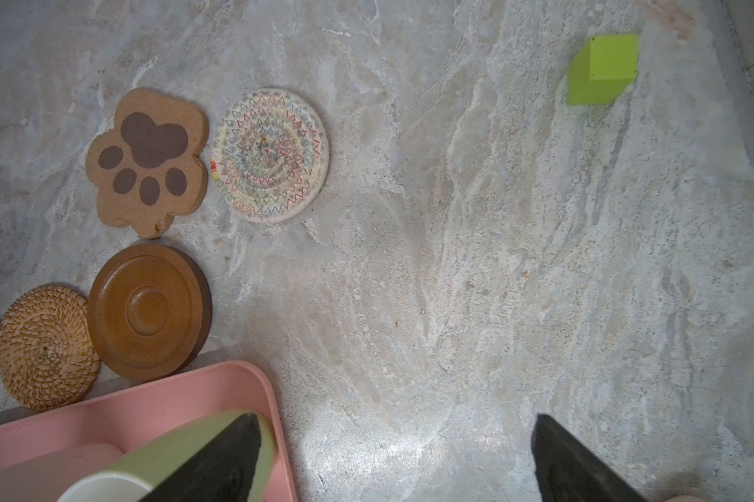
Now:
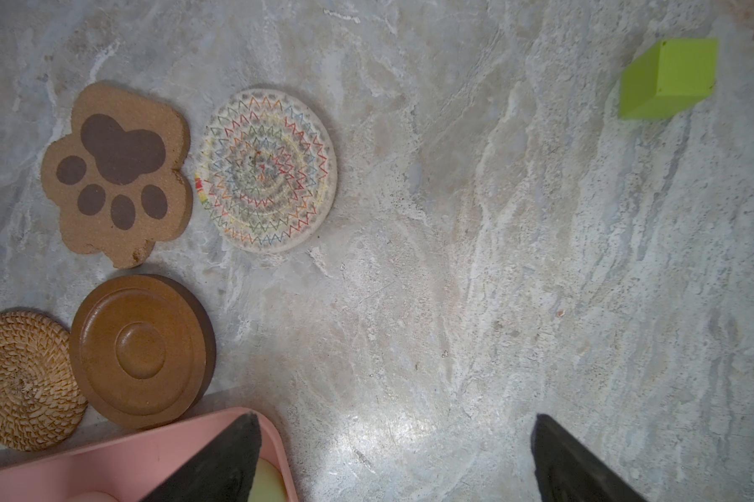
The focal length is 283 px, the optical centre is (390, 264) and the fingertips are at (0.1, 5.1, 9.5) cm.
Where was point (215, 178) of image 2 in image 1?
[227, 161]
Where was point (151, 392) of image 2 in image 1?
[151, 348]
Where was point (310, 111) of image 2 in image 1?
[307, 104]
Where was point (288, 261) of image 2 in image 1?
[285, 231]
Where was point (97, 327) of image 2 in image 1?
[115, 289]
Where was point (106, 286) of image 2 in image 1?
[125, 253]
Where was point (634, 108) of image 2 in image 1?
[577, 94]
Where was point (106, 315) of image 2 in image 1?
[122, 277]
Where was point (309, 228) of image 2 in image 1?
[303, 200]
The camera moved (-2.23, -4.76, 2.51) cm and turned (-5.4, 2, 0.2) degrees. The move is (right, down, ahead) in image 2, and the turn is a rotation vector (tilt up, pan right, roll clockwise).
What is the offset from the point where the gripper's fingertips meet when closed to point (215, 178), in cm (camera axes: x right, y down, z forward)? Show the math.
Same point in image 1: (227, 161)
Lens distortion: small
With the camera's turn undone = (227, 161) rotated by (5.4, -2, -0.2) degrees = (206, 128)
Shift in y = 128 - 178 = -50 px
Pixels from centre = 128 - 264 = -136 px
Depth = (focal length * move down - pixels from centre * move ahead) / shift = (283 * (-4.76) - (-136) * 2.51) / (-50) = (-1347.08 - (-341.36)) / (-50) = -1005.72 / (-50) = 20.1 cm
Right of the camera ~ -12.4 cm
Down from the camera ~ -5.8 cm
From the fingertips = (right, down, depth) - fingertips = (-12.4, -5.8, 20.1) - (0.1, 5.1, 9.5) = (-12.5, -10.9, 10.6) cm
Between the fingers? no
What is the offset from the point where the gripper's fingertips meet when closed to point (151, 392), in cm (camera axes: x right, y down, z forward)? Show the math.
Same point in image 1: (151, 348)
Lens distortion: small
With the camera's turn undone = (151, 348) rotated by (5.4, -2, -0.2) degrees = (140, 323)
Shift in y = 323 - 392 = -69 px
Pixels from centre = 323 - 264 = 59 px
Depth = (focal length * move down - pixels from centre * move ahead) / shift = (283 * (-4.76) - 59 * 2.51) / (-69) = (-1347.08 - 148.09) / (-69) = -1495.17 / (-69) = 21.7 cm
Right of the camera ~ -18.4 cm
Down from the camera ~ 9.1 cm
From the fingertips = (right, down, depth) - fingertips = (-18.4, 9.1, 21.7) - (0.1, 5.1, 9.5) = (-18.5, 4.0, 12.2) cm
Between the fingers? no
